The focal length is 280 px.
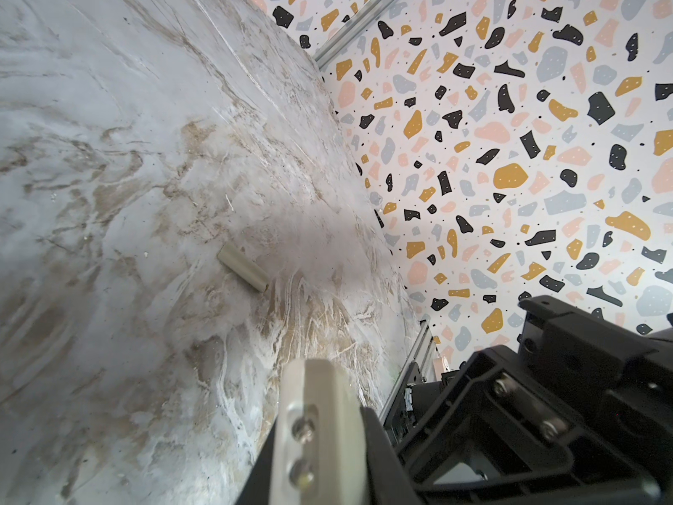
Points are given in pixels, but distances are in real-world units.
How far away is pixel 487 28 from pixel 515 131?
0.219 meters

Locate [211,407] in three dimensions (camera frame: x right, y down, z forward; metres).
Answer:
(-0.094, 0.108, 0.204)

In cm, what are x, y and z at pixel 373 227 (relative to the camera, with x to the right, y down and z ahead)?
(8.6, -5.4, 67.9)

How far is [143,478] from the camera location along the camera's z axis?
0.155 m

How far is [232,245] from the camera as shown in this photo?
276 mm

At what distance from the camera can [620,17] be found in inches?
23.08

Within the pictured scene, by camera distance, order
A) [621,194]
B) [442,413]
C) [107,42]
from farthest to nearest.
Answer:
[621,194]
[107,42]
[442,413]

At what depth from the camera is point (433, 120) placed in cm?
72.5

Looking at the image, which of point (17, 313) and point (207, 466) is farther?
point (207, 466)

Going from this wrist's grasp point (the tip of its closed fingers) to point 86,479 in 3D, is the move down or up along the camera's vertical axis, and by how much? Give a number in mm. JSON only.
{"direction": "down", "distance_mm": 55}

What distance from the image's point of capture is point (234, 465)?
0.663ft

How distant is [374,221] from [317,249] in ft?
1.030

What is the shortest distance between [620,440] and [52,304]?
25.8 cm

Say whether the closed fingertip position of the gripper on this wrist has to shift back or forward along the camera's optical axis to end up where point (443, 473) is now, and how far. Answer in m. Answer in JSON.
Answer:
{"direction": "forward", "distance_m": 0.036}

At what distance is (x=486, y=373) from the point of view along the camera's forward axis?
12.8cm

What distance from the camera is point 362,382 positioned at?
0.393m

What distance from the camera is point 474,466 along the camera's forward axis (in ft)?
0.438

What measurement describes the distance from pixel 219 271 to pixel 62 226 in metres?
0.111

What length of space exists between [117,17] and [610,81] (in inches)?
32.44

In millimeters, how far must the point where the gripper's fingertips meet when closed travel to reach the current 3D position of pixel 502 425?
78

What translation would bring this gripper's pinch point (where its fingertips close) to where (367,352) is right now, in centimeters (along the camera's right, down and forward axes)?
(5.3, 9.1, 34.6)

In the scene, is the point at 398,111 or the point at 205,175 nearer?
the point at 205,175

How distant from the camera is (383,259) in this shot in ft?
2.169

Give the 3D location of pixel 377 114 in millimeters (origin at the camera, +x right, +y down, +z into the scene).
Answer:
(108, -341, 773)

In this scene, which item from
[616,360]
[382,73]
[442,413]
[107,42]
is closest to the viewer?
[616,360]

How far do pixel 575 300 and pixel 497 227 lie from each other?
0.219 m
